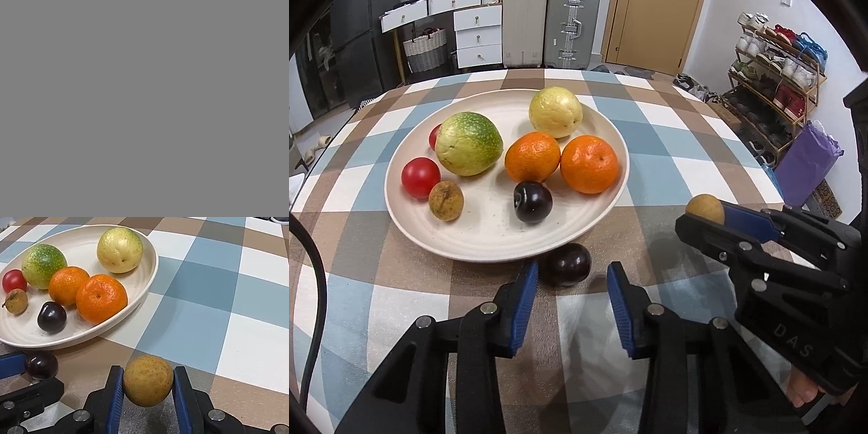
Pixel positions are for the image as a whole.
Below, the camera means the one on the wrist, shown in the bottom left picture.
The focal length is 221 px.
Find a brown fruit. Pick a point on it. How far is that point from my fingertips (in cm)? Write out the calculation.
Where the fingertips would meet: pixel (149, 381), depth ≈ 12.9 cm
Brown fruit: pixel (147, 380), depth ≈ 11.1 cm
Ahead = object depth − fingertip depth = 11.1 − 12.9 = -1.8 cm
Right of the fingertips ≈ -0.1 cm
Down from the fingertips ≈ -0.6 cm
Distance = √(ahead² + right² + down²) = √((-1.8)² + (-0.1)² + (-0.6)²) = 1.9 cm
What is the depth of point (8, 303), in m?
0.199
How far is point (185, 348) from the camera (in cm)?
18.0
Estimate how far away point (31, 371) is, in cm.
15.3
